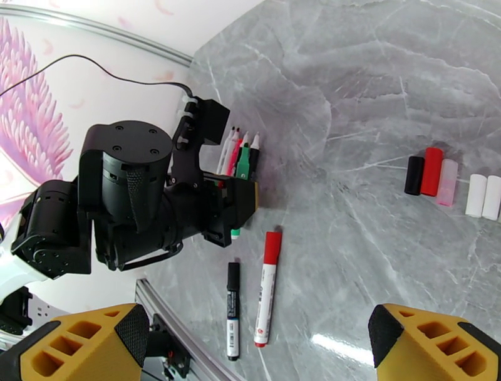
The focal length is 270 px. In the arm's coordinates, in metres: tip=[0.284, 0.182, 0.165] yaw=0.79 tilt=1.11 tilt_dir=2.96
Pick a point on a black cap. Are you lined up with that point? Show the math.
Black cap: pixel (414, 175)
Where the gripper would land, going straight down: (401, 292)
Offset right in the picture ~ 0.029 m
Offset up in the picture ~ 0.091 m
Picture right, in the arm's axes = (cos(yaw), sin(yaw)) = (cos(0.79), sin(0.79)) = (0.704, 0.710)
Picture up, in the arm's axes = (-sin(yaw), cos(yaw)) = (-0.710, 0.704)
Move = offset right * picture right + offset up * picture up = 0.029 * (0.704, 0.710) + 0.091 * (-0.710, 0.704) = (-0.044, 0.085) m
Target = tip + move = (0.284, 0.182) + (-0.044, 0.085) = (0.240, 0.267) m
Distance to move = sqrt((-0.044)**2 + 0.085**2) = 0.096 m
Lined up (within 0.02 m)? 0.096 >= 0.02, so no
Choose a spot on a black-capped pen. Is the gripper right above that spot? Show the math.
Black-capped pen: pixel (233, 310)
Where the gripper would land, going straight down: (401, 292)
Offset right in the picture ~ -0.226 m
Offset up in the picture ~ -0.019 m
Picture right, in the arm's axes = (cos(yaw), sin(yaw)) = (cos(0.79), sin(0.79)) = (0.704, 0.710)
Picture up, in the arm's axes = (-sin(yaw), cos(yaw)) = (-0.710, 0.704)
Move = offset right * picture right + offset up * picture up = -0.226 * (0.704, 0.710) + (-0.019) * (-0.710, 0.704) = (-0.146, -0.174) m
Target = tip + move = (0.284, 0.182) + (-0.146, -0.174) = (0.138, 0.008) m
Distance to move = sqrt((-0.146)**2 + (-0.174)**2) = 0.227 m
Lined up (within 0.02 m)? 0.227 >= 0.02, so no
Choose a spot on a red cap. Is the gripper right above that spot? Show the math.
Red cap: pixel (431, 171)
Where the gripper would land, going straight down: (401, 292)
Offset right in the picture ~ 0.046 m
Offset up in the picture ~ 0.090 m
Picture right, in the arm's axes = (cos(yaw), sin(yaw)) = (cos(0.79), sin(0.79)) = (0.704, 0.710)
Picture up, in the arm's axes = (-sin(yaw), cos(yaw)) = (-0.710, 0.704)
Move = offset right * picture right + offset up * picture up = 0.046 * (0.704, 0.710) + 0.090 * (-0.710, 0.704) = (-0.032, 0.096) m
Target = tip + move = (0.284, 0.182) + (-0.032, 0.096) = (0.252, 0.278) m
Distance to move = sqrt((-0.032)**2 + 0.096**2) = 0.101 m
Lined up (within 0.02 m)? 0.101 >= 0.02, so no
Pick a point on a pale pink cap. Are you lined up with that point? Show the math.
Pale pink cap: pixel (447, 182)
Where the gripper would land, going straight down: (401, 292)
Offset right in the picture ~ 0.057 m
Offset up in the picture ~ 0.078 m
Picture right, in the arm's axes = (cos(yaw), sin(yaw)) = (cos(0.79), sin(0.79)) = (0.704, 0.710)
Picture up, in the arm's axes = (-sin(yaw), cos(yaw)) = (-0.710, 0.704)
Move = offset right * picture right + offset up * picture up = 0.057 * (0.704, 0.710) + 0.078 * (-0.710, 0.704) = (-0.015, 0.095) m
Target = tip + move = (0.284, 0.182) + (-0.015, 0.095) = (0.269, 0.277) m
Distance to move = sqrt((-0.015)**2 + 0.095**2) = 0.096 m
Lined up (within 0.02 m)? 0.096 >= 0.02, so no
